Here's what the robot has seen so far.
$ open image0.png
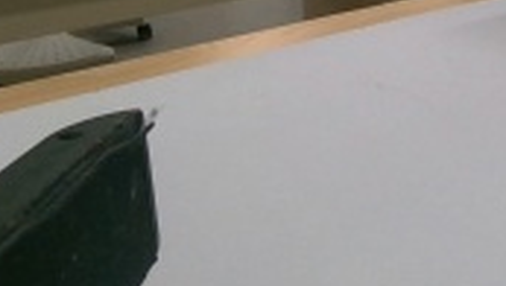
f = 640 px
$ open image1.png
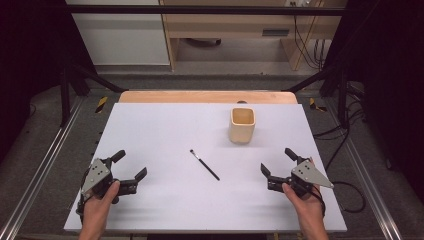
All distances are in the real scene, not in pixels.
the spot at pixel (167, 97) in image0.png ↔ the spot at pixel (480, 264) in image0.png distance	236 millimeters
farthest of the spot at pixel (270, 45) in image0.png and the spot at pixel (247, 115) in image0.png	the spot at pixel (270, 45) in image0.png
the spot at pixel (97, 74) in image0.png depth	511 millimeters
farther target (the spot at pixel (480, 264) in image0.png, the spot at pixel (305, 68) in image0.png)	the spot at pixel (305, 68) in image0.png
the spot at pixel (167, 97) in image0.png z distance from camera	420 millimeters
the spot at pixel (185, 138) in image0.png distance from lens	368 millimeters
